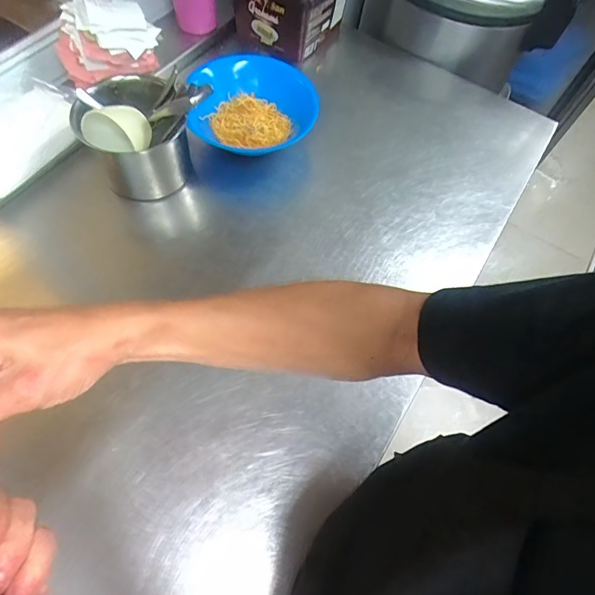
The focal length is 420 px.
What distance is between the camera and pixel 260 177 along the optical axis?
708 mm

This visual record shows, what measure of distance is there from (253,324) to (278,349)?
0.029 m

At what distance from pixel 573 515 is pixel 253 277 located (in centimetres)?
47.4

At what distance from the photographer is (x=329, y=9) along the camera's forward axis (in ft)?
2.718

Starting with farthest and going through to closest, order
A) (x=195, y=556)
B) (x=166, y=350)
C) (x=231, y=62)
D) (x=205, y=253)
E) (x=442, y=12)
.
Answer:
(x=442, y=12), (x=231, y=62), (x=205, y=253), (x=195, y=556), (x=166, y=350)

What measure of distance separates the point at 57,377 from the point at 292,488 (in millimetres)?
330

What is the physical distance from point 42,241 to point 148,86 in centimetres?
29.5

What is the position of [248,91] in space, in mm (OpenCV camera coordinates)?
(-88, -369, 751)

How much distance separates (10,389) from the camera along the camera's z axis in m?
0.240

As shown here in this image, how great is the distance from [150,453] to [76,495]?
86 mm

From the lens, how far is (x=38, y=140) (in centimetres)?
62.4

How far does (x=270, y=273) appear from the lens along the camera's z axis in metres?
0.618

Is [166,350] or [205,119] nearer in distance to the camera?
[166,350]

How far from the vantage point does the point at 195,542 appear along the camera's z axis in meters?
0.465

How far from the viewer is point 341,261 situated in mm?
635

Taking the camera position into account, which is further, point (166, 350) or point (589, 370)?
point (166, 350)

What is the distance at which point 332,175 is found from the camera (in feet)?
2.380

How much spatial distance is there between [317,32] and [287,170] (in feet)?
1.132

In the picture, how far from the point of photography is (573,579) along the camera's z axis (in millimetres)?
194

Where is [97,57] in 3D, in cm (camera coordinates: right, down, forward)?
(-31.3, -37.6, 65.5)

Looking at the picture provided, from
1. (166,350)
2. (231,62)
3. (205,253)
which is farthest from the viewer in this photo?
(231,62)

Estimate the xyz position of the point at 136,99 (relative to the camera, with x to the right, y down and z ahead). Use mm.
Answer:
(-250, -308, 649)

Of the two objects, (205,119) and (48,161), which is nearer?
(48,161)
